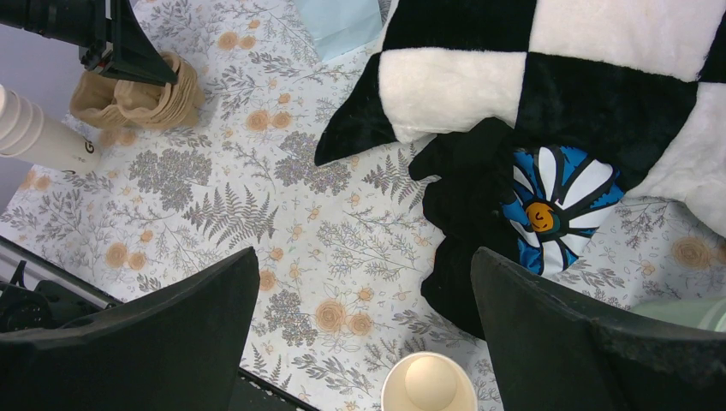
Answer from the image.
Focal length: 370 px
the green cup at pixel (x=693, y=312) depth from viewpoint - 31.3 cm
gripper lateral delta to the green cup at pixel (x=693, y=312) - right by 28.1 cm
